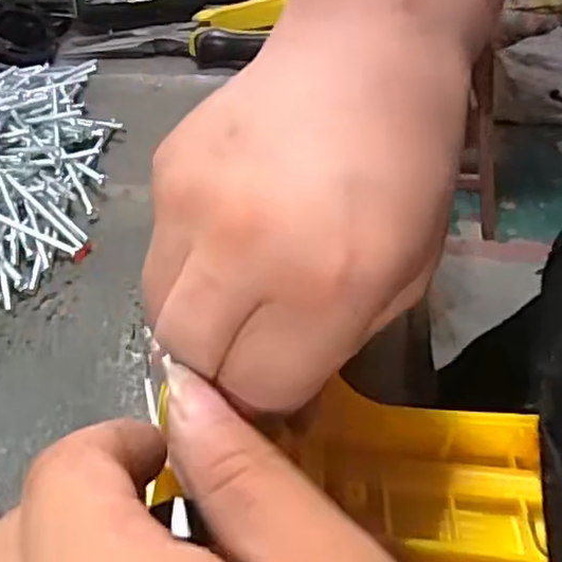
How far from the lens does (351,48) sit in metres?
0.185

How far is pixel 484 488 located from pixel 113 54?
349 mm

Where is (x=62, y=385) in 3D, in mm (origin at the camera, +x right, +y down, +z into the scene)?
(-80, 38, 243)

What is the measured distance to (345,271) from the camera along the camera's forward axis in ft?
0.520

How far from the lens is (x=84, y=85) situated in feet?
1.341

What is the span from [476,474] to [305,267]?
0.103m

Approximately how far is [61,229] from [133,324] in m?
0.069

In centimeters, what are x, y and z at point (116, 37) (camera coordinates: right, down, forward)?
(-11.6, -17.4, 45.4)

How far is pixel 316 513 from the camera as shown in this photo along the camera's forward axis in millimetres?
143

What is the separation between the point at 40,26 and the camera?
17.84 inches

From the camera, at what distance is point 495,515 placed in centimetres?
22.6

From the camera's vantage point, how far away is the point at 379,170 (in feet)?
0.542

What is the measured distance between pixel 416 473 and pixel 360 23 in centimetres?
13.4

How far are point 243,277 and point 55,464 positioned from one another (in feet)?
0.190

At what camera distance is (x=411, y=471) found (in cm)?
22.6

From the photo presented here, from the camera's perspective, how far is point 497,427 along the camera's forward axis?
222 millimetres

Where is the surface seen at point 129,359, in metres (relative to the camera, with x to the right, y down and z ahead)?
(-0.057, 0.028, 0.250)
